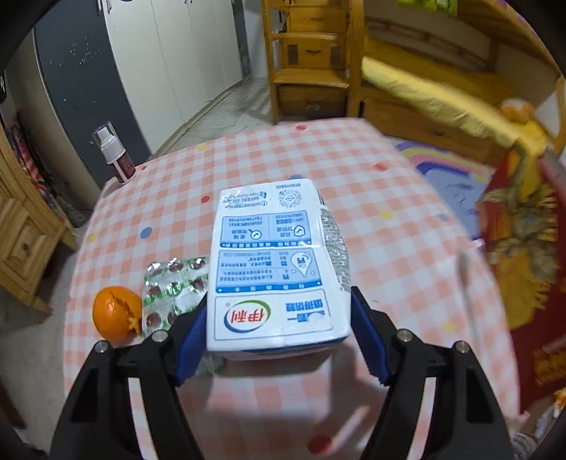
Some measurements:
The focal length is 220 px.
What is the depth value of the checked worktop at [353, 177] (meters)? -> 0.214
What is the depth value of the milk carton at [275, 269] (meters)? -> 0.109
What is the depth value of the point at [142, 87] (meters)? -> 0.755
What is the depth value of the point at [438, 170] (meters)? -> 0.880
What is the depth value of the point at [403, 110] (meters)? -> 0.890
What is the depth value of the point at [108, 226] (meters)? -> 0.205
